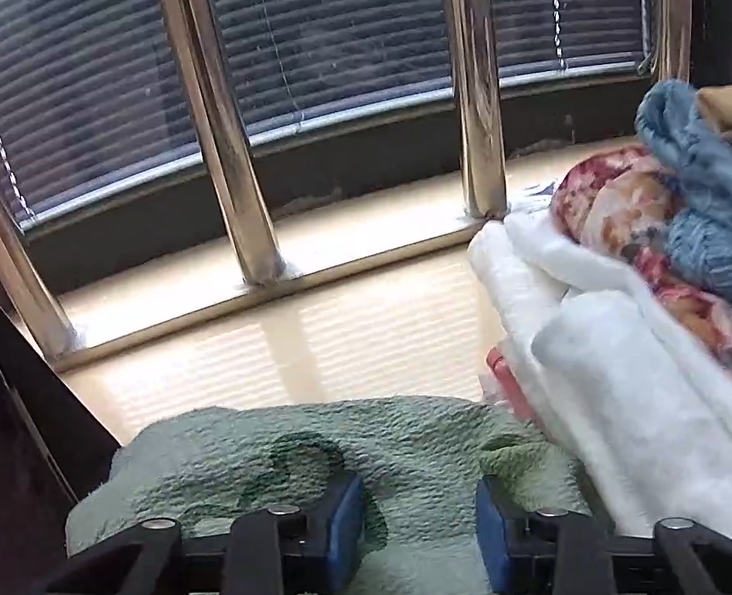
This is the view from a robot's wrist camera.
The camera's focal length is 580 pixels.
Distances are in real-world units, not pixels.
> Measure the spot at pixel column 215, row 208 to the spot at pixel column 102, row 361, straight line. Roughly is fine. Reply in plain English.
~11 cm
> Along the viewing direction, how far away is the spot at pixel column 102, row 361? Roughly is fine. Reply in plain English.
Looks like 28 cm.
> How far from the camera would you say the spot at pixel column 675, row 368 is? Roughly is fine. Reply in plain English.
That's 11 cm.
> Need to know if the spot at pixel column 219, row 228 is further from the camera than the spot at pixel column 478, row 54.
Yes
> Depth-wise, how much farther is the spot at pixel column 619, row 18 than the spot at pixel column 51, row 536? Roughly is fine. Reply in plain English.
by 20 cm
> how far the spot at pixel column 219, row 228 from the spot at pixel column 478, row 54
Roughly is fine. Reply in plain English.
It comes to 17 cm.
> What depth does the camera see the spot at pixel column 215, row 208 at? Roughly is fine. Reply in plain English.
Depth: 32 cm.
